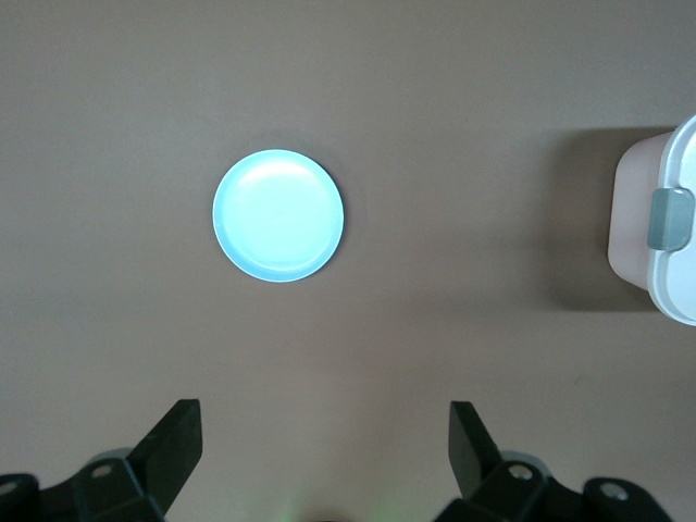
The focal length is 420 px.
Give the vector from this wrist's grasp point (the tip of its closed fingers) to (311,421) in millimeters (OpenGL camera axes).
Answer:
(-53, -185, -503)

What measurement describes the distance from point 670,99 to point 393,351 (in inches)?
20.11

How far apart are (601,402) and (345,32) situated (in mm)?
657

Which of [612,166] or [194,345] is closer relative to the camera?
[612,166]

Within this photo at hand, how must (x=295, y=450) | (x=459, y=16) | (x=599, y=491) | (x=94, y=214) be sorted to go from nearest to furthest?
(x=599, y=491) → (x=459, y=16) → (x=94, y=214) → (x=295, y=450)

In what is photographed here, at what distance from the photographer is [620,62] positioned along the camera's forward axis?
551 mm

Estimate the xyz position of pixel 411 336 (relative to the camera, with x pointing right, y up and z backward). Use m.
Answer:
(0.090, -0.107, -0.634)

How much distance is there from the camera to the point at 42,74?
0.59 metres

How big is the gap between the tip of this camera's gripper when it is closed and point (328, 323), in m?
0.47

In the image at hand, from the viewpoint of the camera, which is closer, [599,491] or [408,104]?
[599,491]

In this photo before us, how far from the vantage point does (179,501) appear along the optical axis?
708 millimetres

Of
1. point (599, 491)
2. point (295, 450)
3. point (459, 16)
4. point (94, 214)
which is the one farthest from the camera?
point (295, 450)

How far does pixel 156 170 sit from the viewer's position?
0.61m

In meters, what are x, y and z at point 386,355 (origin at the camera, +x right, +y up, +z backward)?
(0.053, -0.136, -0.641)

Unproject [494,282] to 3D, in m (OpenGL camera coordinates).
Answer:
(0.208, -0.024, -0.613)

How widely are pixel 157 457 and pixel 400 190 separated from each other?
52.0 centimetres

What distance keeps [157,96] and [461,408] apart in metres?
0.61

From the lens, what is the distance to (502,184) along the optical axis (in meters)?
0.59

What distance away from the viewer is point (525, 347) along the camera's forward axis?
0.63 meters

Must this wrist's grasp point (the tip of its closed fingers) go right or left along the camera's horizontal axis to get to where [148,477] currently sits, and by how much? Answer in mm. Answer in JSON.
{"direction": "left", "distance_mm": 45}

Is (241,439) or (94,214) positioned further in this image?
(241,439)

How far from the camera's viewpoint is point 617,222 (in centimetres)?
56.0

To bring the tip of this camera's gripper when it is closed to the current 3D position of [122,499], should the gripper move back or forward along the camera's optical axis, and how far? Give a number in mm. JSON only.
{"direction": "back", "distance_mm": 72}

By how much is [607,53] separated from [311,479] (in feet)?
2.49

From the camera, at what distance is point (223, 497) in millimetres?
702

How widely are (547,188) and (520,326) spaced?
0.20m

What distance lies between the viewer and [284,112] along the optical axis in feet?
1.91
